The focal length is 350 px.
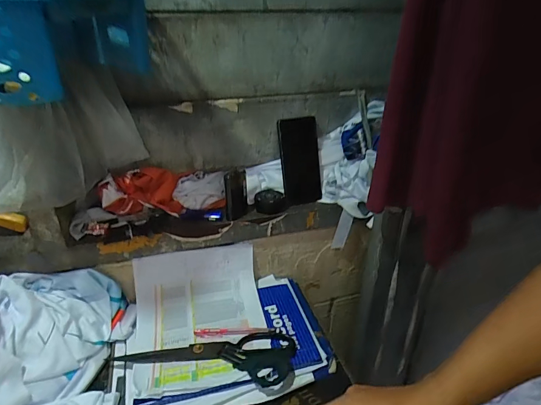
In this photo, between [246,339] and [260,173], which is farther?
[260,173]

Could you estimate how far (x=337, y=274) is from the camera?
0.802 m

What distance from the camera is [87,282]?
0.593 metres

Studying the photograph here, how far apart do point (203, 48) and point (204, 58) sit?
1.5 centimetres

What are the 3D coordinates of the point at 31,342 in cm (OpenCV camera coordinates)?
(-35.8, 21.0, 52.4)

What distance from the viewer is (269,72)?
0.613 metres

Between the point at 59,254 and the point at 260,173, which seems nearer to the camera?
the point at 59,254

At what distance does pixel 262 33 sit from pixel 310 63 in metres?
0.103

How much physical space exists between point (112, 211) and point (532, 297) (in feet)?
2.025

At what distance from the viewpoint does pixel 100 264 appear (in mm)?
607

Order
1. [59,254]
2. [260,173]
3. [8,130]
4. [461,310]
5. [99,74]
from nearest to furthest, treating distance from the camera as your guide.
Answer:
[8,130] → [99,74] → [59,254] → [260,173] → [461,310]

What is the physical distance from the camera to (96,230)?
1.971 ft

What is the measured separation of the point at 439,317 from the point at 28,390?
80.2cm

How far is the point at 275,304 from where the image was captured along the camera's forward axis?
2.137ft

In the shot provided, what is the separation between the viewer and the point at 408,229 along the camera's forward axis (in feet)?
2.169

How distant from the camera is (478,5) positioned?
1.488ft

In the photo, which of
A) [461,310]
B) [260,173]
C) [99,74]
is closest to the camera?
[99,74]

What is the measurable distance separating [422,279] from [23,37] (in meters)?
0.768

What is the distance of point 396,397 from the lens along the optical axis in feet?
1.274

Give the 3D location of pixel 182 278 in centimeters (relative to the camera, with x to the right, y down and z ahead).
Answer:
(-16.6, 14.3, 65.9)

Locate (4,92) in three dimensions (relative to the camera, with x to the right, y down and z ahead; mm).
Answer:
(-280, -116, 369)

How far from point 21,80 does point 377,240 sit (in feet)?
2.004

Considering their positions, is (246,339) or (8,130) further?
(246,339)
